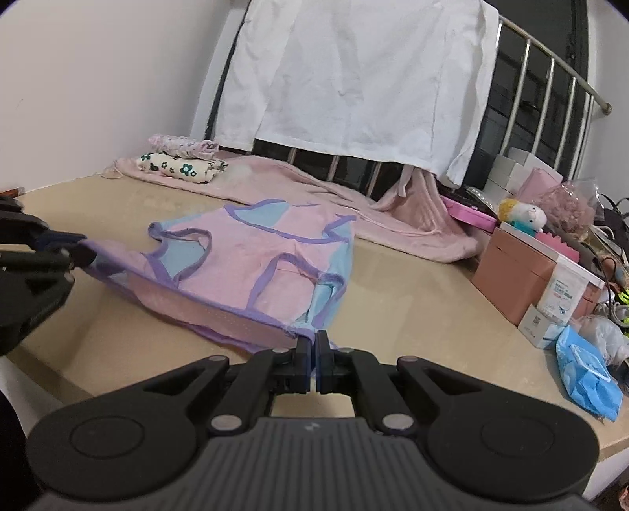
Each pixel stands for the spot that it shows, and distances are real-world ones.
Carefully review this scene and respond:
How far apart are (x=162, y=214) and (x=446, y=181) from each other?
0.742 meters

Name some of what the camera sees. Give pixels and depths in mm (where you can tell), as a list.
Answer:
- pink towel [314, 188]
- white sheet [354, 79]: 697 mm
- beige tabletop [413, 298]: 394 mm
- blue wipes packet [590, 373]
- small plush toy [525, 214]: 474 mm
- salmon-coloured box [518, 267]: 427 mm

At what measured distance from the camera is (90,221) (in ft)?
1.028

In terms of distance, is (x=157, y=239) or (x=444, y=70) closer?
(x=157, y=239)

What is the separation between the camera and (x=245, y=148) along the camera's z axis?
30.10 inches

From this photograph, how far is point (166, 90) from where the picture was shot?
650mm

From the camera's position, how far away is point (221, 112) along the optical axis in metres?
0.722

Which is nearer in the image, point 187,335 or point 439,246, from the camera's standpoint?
point 187,335

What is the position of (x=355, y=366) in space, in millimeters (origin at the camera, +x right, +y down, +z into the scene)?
(13, 30, 86)

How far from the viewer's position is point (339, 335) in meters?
0.257

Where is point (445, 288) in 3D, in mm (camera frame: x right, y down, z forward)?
(222, 34, 467)

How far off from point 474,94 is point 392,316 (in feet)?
2.554

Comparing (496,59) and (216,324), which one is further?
(496,59)

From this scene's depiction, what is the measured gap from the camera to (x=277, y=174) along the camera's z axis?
2.646 ft

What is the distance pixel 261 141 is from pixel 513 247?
720 mm

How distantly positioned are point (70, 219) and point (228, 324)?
0.321m

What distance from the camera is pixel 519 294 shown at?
410 mm

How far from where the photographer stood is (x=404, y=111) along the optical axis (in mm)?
698
